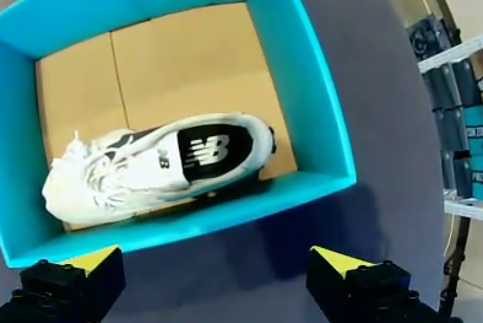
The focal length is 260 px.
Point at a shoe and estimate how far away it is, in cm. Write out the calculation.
Location: (117, 177)
Endpoints: (152, 129), (164, 204)
Size in pixels = sqrt((164 - 152)**2 + (204 - 129)**2) = 76 px
Real size ~ 7.3 cm
Distance = focal length * real size / size in pixels = 260 * 7.3 / 76 = 25.0 cm
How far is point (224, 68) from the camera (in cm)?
34.4
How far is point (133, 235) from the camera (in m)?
0.23
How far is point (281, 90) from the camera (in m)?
0.33
